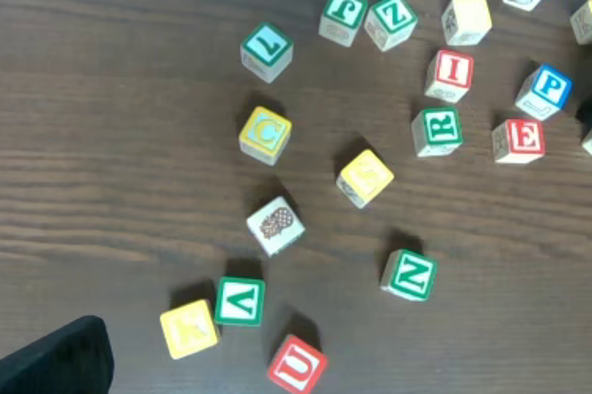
To line the gripper up with the block located at (186, 322), it needs to move 10.8 centimetres left.
The along-axis distance from the fingertips to the block located at (186, 322) works out to 18.3 centimetres.
